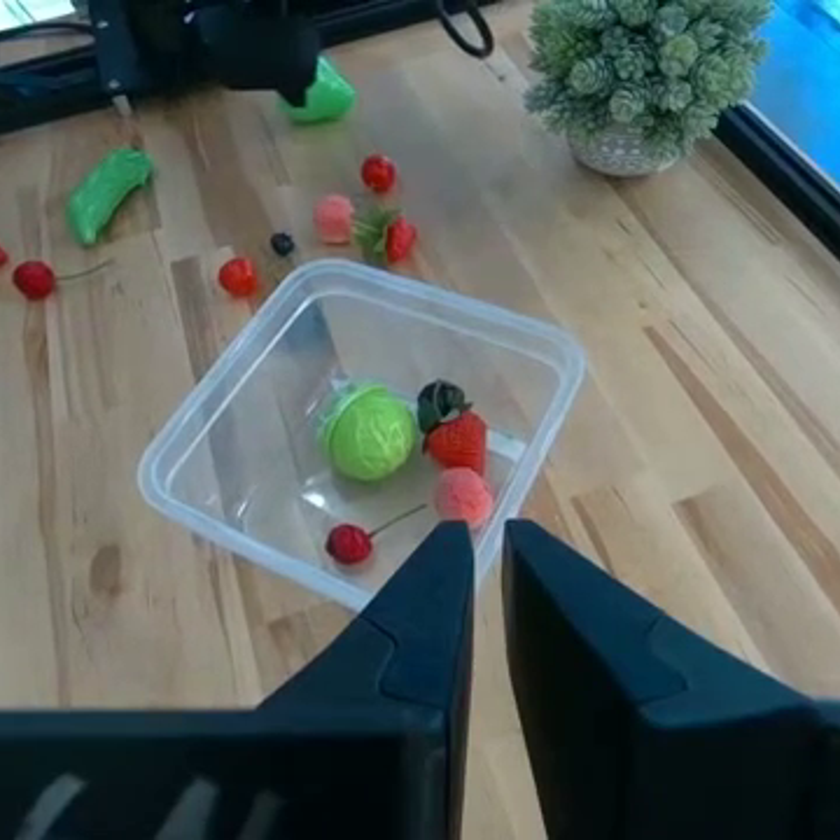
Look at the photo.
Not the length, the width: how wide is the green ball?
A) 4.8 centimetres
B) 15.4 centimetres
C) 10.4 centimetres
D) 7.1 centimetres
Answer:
A
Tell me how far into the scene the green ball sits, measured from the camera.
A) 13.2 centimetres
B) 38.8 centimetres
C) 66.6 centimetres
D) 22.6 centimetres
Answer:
B
